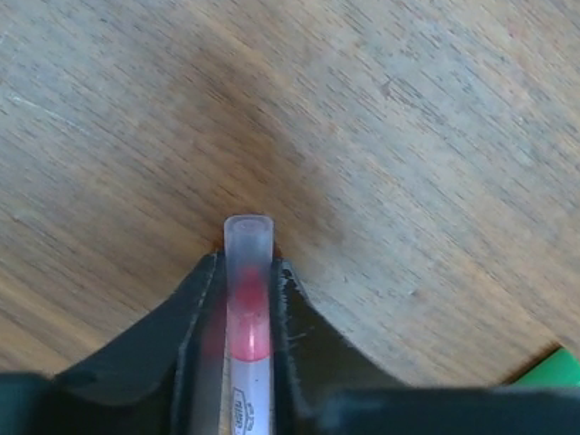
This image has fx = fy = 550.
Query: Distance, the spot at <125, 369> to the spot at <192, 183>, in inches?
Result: 2.8 inches
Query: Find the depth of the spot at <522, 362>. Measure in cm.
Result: 17.2 centimeters
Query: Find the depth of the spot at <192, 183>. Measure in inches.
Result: 5.6 inches
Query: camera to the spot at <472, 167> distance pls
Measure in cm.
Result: 14.7 centimeters
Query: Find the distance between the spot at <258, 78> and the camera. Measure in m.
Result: 0.134 meters
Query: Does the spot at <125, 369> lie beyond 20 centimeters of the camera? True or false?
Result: false
